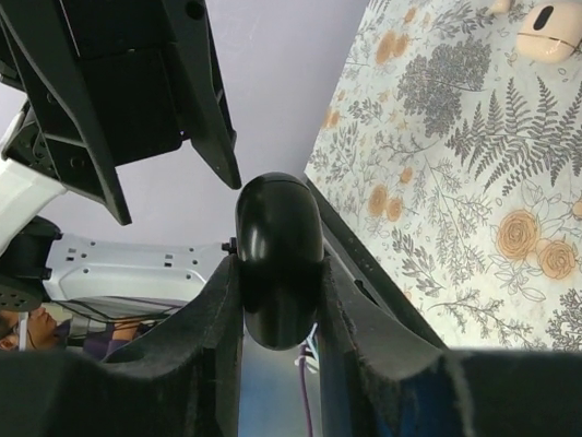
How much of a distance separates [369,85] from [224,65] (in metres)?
0.245

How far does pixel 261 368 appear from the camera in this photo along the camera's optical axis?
0.788m

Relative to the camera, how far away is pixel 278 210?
12.3 cm

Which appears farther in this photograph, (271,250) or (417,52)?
(417,52)

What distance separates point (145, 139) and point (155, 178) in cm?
59.5

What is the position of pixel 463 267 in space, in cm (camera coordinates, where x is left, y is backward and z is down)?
(-14.9, -41.0, 4.2)

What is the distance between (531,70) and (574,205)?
0.422ft

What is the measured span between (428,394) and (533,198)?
14.17 inches

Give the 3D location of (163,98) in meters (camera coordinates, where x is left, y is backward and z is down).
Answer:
(0.061, -0.222, -0.057)

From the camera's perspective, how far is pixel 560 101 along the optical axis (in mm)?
354

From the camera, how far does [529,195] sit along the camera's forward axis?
1.189 ft

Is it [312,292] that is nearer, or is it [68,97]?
[312,292]

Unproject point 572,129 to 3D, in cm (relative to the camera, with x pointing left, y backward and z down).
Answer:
(-20.2, -33.8, -6.4)

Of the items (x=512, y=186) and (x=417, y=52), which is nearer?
(x=512, y=186)

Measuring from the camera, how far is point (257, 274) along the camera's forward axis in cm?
12.6

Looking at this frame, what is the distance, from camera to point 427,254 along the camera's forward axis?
45.9 centimetres

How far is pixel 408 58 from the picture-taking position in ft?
1.872

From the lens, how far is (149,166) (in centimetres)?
78.7

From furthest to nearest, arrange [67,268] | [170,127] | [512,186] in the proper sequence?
[67,268] → [512,186] → [170,127]

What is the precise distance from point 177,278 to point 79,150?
0.320m

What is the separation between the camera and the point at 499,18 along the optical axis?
434 millimetres

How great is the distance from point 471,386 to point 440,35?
551mm

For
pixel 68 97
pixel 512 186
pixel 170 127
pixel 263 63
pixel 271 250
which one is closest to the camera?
pixel 271 250
